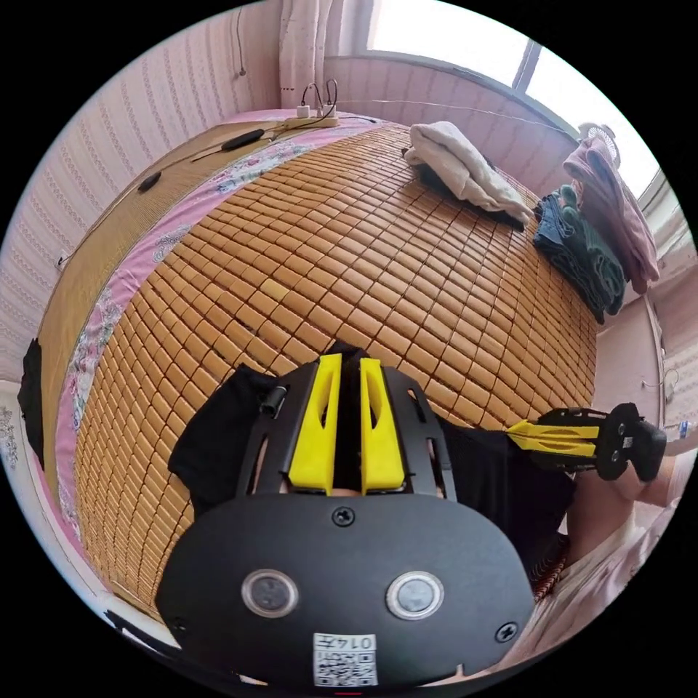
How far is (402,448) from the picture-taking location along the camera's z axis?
0.070 metres

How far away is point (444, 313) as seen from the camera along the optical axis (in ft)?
0.786

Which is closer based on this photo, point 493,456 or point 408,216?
point 493,456

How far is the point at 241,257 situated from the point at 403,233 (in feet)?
0.791

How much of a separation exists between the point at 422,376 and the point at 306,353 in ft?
0.427

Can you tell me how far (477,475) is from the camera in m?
0.179

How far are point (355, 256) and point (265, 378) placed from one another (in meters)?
0.191

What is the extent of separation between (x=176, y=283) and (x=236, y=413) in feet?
0.757

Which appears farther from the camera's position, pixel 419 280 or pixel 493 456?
pixel 419 280

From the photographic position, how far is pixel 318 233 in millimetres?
261

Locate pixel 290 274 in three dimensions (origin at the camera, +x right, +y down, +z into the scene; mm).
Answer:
(-78, -103, 240)

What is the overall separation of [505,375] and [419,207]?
30.6 centimetres

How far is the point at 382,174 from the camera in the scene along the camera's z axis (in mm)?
318

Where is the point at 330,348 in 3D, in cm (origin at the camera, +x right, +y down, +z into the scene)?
(-2.3, -0.8, 21.8)

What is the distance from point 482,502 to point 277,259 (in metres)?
0.396

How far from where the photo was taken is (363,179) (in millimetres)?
305

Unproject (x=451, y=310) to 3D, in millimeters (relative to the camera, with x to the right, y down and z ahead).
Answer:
(129, -58, 241)

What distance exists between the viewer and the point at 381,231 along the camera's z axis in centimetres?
26.9

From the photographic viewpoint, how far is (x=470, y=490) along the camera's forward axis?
17.5 cm

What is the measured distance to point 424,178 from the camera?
29.7cm
